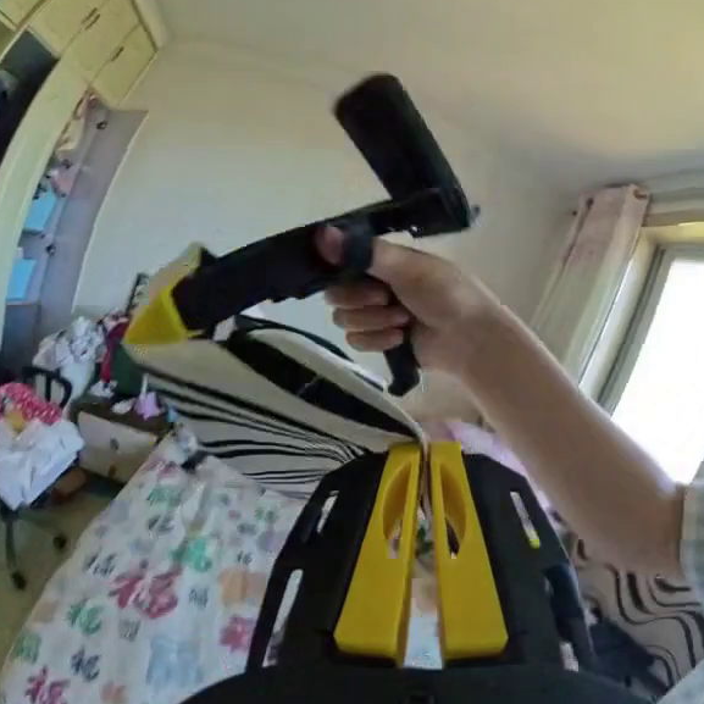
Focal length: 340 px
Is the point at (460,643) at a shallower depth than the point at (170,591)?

yep

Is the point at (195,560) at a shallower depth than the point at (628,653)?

nope

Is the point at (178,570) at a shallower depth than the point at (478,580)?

nope

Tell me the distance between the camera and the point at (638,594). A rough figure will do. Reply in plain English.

The estimated depth of the point at (638,594) from the camera is 27 inches.

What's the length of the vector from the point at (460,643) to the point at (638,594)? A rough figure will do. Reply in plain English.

The Euclidean distance from the point at (460,643) to the point at (638,594) measures 55 inches.

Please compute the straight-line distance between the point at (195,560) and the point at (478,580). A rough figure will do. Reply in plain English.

From the point at (195,560) to the point at (478,580) it is 54 inches.

